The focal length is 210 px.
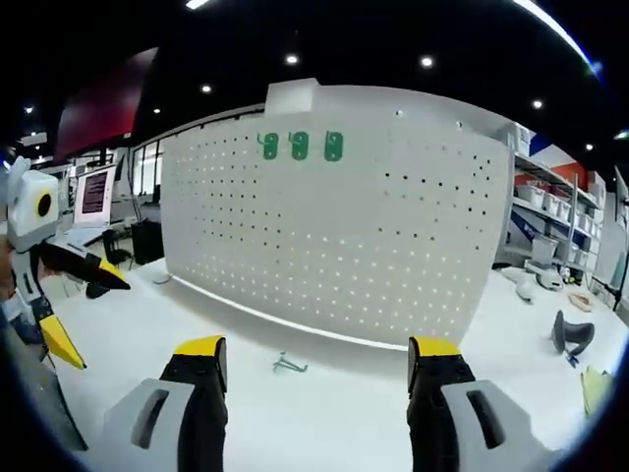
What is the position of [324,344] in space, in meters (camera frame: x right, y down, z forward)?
(0.012, 0.175, 0.328)

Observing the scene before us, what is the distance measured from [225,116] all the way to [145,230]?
2.820m

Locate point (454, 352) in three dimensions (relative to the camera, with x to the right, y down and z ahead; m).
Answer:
(0.065, 0.052, 0.072)

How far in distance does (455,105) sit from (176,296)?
11.123 ft

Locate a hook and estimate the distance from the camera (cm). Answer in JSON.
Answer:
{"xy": [288, 365], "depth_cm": 27.4}

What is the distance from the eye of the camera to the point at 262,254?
0.350 meters

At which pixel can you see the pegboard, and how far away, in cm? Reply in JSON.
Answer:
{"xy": [334, 236], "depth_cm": 30.4}

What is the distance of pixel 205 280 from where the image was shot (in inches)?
16.52

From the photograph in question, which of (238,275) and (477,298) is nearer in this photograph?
(477,298)

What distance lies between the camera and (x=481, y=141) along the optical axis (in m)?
0.202

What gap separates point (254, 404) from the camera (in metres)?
0.195

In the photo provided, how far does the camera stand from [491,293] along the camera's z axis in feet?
1.663

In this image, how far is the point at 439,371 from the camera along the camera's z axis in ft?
0.201

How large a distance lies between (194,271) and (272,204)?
0.279m

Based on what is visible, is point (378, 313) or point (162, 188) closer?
point (378, 313)

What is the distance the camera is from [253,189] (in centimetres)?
32.7

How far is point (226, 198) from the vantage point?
1.144ft

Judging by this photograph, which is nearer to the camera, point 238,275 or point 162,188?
point 238,275

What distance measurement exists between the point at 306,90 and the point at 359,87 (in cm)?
74.4
